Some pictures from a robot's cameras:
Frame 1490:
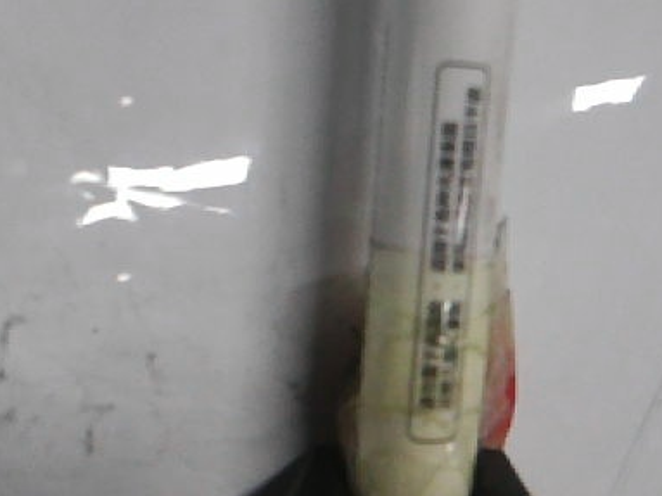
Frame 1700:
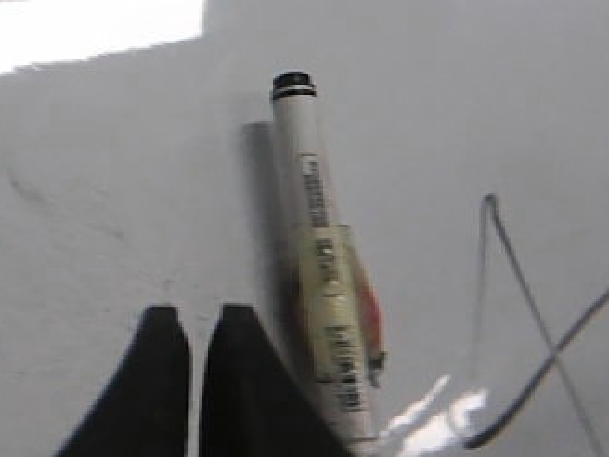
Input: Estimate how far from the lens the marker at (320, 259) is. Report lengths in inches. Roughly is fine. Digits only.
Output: 11
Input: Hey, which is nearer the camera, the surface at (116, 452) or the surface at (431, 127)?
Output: surface at (116, 452)
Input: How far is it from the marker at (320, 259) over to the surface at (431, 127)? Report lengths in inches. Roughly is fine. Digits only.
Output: 3
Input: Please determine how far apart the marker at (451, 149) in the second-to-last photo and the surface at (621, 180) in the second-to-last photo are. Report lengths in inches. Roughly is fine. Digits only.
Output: 2
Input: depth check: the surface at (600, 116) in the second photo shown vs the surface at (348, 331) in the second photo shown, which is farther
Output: surface at (600, 116) in the second photo shown
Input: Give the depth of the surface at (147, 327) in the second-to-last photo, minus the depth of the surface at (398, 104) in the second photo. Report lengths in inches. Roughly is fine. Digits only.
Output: -9
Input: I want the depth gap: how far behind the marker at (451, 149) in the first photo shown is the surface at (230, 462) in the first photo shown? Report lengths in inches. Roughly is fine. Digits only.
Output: 1
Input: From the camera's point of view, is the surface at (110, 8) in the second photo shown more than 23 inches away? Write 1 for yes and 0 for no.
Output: 0
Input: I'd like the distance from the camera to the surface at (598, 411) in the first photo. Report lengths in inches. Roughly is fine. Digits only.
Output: 5
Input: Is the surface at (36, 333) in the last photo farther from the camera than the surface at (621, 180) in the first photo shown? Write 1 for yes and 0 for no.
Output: 1
